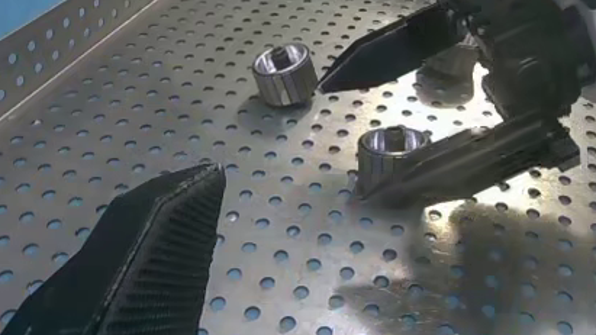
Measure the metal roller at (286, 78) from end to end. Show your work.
True size ≈ 3.6 cm
Edges: (278, 46), (293, 105)
Size in pixels = √((293 - 278)² + (105 - 46)²) = 61 px
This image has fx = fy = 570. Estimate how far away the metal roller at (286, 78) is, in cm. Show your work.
Distance = focal length × true size / size in pixels = 570 × 3.6 / 61 = 33.6 cm
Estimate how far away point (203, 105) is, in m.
0.326
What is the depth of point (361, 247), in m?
0.248
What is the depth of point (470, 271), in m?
0.237
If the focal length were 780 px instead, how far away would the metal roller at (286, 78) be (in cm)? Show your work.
Distance = focal length × true size / size in pixels = 780 × 3.6 / 61 = 46.0 cm
